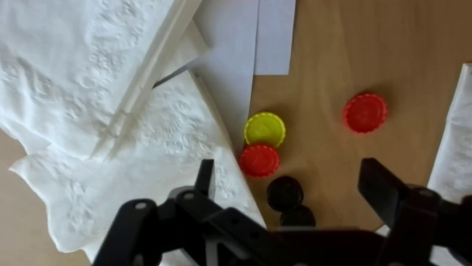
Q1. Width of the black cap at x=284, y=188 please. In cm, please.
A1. 3.0 cm

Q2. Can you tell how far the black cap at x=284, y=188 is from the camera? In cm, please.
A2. 22.4 cm

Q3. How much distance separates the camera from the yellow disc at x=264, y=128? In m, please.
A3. 0.208 m

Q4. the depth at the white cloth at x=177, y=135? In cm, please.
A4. 19.9 cm

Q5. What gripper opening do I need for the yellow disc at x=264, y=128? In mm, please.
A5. 31 mm

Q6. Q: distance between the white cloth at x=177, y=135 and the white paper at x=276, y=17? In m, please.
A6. 0.107 m

